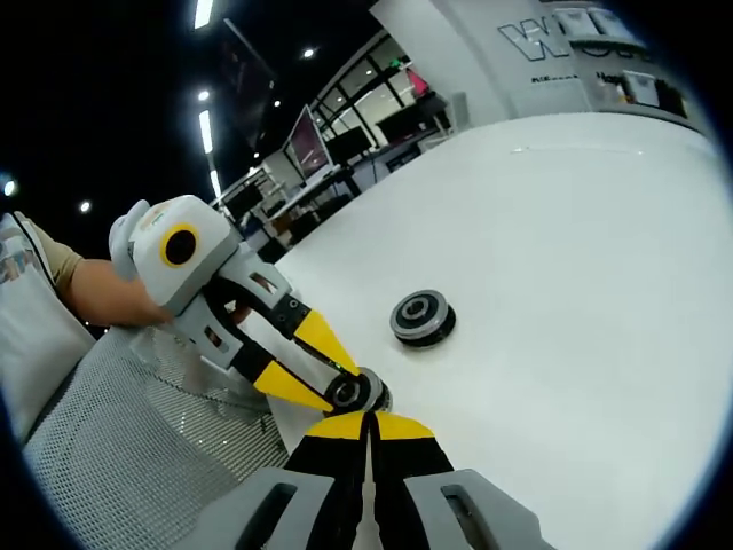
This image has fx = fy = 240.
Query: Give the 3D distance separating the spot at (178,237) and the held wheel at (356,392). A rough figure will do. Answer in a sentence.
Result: It's about 14 cm.
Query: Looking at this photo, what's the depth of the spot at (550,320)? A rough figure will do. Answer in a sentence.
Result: The camera is 12 cm from the spot at (550,320).
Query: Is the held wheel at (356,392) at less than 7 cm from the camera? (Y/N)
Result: N.
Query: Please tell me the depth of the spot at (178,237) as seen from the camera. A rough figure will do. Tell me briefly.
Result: 10 cm from the camera.
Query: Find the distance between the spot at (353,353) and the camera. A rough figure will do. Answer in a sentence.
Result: I'd say 19 cm.
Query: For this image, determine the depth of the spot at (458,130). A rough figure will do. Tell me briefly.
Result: Roughly 166 cm.
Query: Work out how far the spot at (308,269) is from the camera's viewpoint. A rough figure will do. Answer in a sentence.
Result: It's 40 cm away.
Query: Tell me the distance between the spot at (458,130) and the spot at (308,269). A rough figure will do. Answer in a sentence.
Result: It's about 204 cm.
